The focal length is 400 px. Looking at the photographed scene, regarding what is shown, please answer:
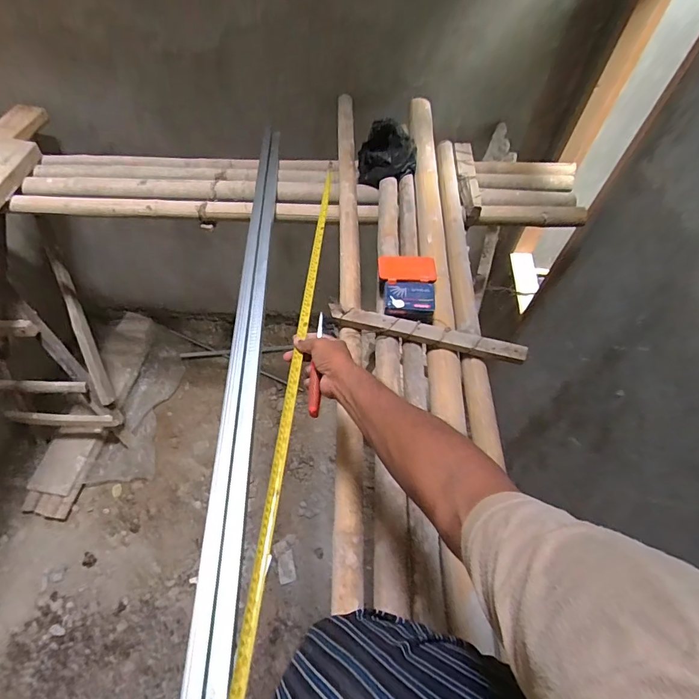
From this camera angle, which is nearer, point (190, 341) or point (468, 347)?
point (468, 347)

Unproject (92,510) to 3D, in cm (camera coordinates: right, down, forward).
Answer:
(-131.6, 82.3, 206.4)

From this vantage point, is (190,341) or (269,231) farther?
(190,341)

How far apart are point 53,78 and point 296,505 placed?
7.260ft

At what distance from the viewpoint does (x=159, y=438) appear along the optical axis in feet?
7.606

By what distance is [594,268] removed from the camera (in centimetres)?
110.7

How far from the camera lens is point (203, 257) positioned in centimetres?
251.7

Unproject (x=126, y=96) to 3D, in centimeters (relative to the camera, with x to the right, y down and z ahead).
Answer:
(-92.4, -104.8, 167.2)

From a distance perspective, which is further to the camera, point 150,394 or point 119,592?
point 150,394

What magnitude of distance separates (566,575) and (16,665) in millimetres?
2457

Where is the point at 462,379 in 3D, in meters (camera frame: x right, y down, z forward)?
(0.248, 0.065, 0.883)

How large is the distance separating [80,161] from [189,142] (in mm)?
425

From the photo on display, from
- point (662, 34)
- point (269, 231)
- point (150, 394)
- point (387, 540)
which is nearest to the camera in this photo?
point (387, 540)

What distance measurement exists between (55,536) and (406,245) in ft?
7.057

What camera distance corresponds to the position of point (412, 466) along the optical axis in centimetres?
43.5

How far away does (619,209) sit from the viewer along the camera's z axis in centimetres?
113.3

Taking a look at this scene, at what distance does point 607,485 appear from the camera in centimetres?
103.6

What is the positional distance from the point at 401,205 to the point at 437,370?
0.581 m

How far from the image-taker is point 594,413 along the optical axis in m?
1.161

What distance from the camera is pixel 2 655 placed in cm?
170.7

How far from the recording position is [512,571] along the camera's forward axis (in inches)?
10.17

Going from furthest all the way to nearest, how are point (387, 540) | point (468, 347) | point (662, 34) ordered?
1. point (662, 34)
2. point (468, 347)
3. point (387, 540)

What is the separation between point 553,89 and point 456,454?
167.2cm
